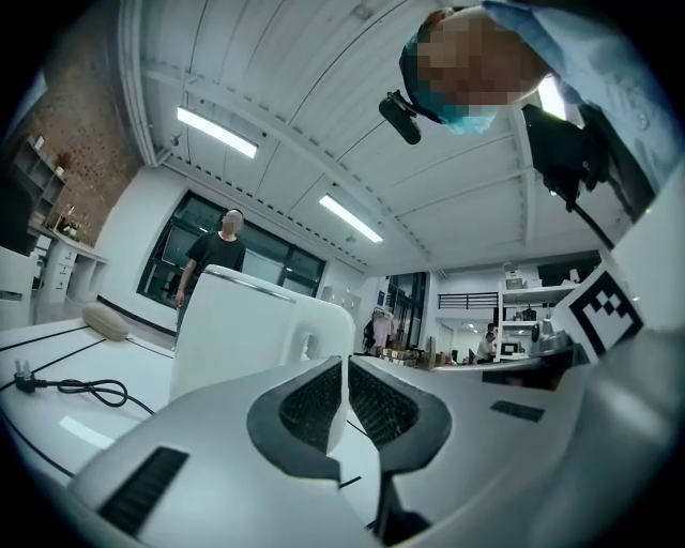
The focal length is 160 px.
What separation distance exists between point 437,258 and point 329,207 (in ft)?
8.03

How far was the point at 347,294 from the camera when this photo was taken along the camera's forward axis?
3621 millimetres

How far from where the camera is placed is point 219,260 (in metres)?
1.25

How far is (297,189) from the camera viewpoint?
8.041ft

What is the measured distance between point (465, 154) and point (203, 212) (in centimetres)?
435.2

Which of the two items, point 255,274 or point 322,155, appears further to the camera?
point 255,274

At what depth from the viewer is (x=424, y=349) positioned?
605.9cm

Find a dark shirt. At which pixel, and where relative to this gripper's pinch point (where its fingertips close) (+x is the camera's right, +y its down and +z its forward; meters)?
[213, 252], offset (-1.190, -0.271, 1.101)

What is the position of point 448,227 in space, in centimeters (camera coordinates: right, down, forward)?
(170.7, -80.2, 232.4)

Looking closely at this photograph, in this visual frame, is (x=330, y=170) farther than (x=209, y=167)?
No

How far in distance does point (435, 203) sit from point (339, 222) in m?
1.73

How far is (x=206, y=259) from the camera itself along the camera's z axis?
3.791ft

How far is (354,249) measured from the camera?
3985 millimetres

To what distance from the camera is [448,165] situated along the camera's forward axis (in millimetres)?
1420

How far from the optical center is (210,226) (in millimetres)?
2637

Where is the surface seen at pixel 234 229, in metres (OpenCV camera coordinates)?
(-1.058, -0.450, 1.348)

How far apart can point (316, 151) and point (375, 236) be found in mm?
1480

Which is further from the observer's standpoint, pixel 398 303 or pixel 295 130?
pixel 398 303
